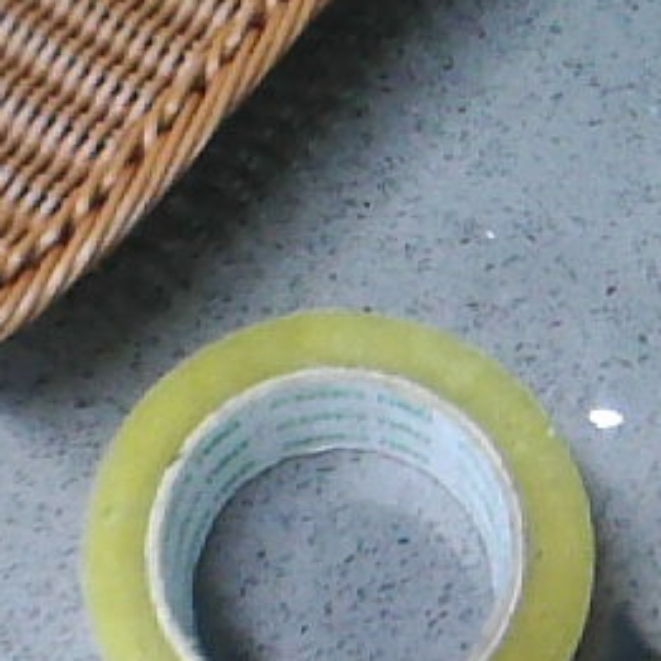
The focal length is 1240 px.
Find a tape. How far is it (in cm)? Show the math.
Position in the image: (325, 378)
Edge pixels: (89, 517), (586, 600)
Apparent size = √((586 − 89)² + (600 − 517)²) = 504 px
Actual size ≈ 10.8 cm
Distance from the camera = focal length × actual size ÷ apparent size = 1240 × 10.8 ÷ 504 = 26.6 cm
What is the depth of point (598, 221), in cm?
34.5
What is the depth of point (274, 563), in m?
0.318
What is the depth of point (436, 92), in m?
0.362
